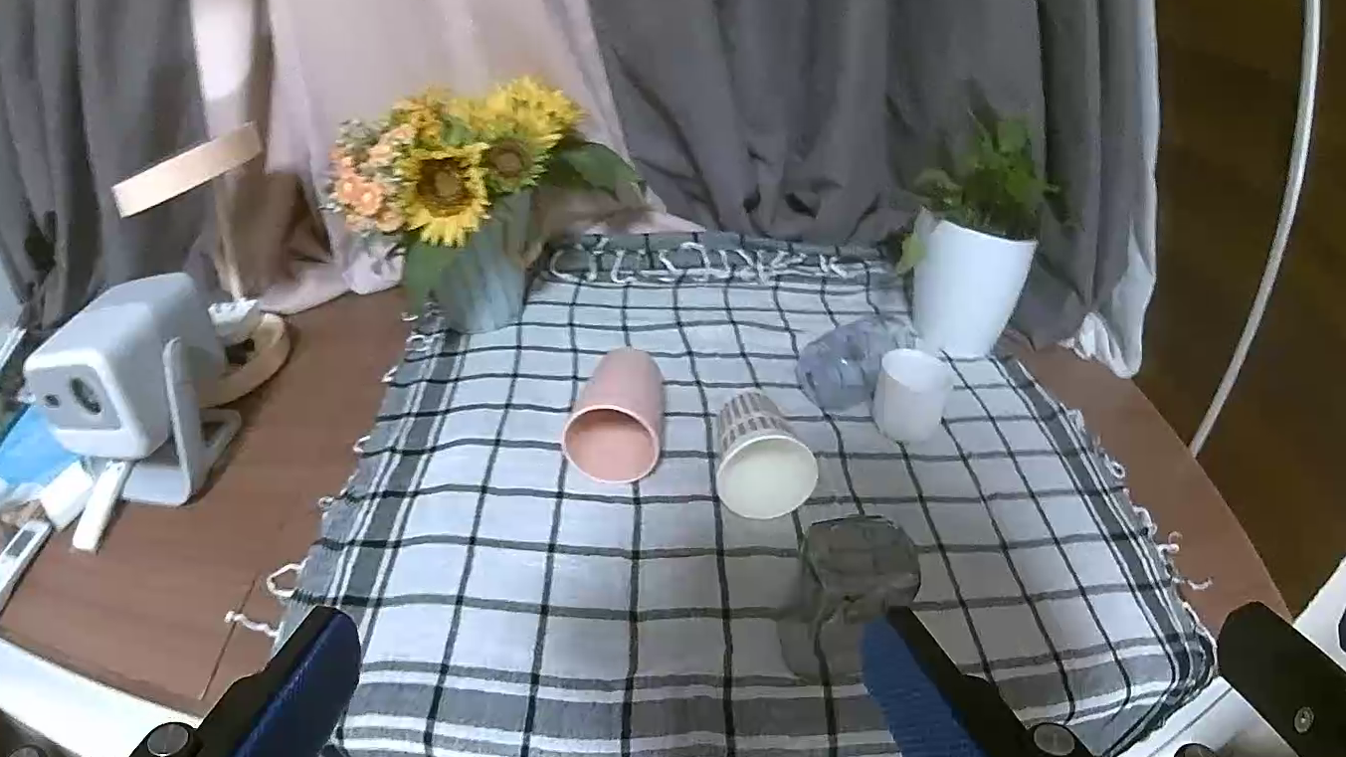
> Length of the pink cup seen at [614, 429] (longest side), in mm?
115 millimeters
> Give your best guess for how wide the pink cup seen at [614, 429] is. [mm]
68 millimeters
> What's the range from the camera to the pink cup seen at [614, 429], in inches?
18.9 inches
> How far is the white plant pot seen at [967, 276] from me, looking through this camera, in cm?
55.0 centimeters
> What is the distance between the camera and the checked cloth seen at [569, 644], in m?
0.374 meters
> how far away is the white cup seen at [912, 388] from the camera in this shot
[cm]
46.7 centimeters
